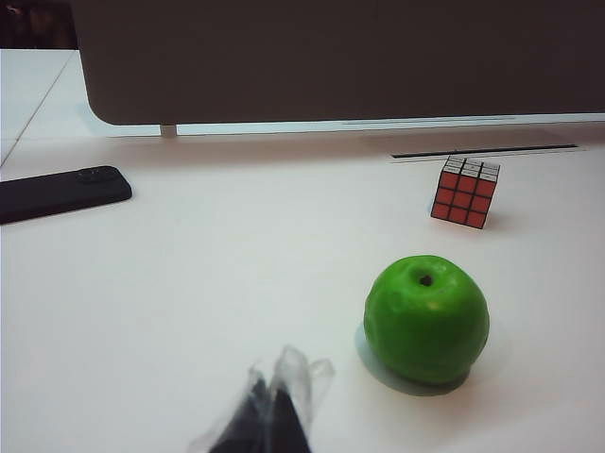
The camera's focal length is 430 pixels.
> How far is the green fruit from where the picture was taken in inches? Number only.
10.0
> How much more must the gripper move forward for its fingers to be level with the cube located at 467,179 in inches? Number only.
14.2
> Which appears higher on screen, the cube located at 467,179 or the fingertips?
the cube located at 467,179
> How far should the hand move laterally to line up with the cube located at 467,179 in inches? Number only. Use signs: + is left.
-6.8
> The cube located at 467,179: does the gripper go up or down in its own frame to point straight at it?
down
